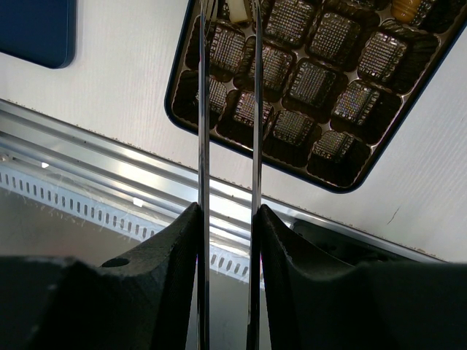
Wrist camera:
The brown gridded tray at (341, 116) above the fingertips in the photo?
Yes.
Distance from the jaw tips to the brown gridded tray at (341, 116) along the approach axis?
Roughly 13.0 cm ahead of the tips.
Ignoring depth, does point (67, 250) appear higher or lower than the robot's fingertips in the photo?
Point (67, 250) is lower in the photo.
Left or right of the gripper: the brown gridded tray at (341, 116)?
Right!
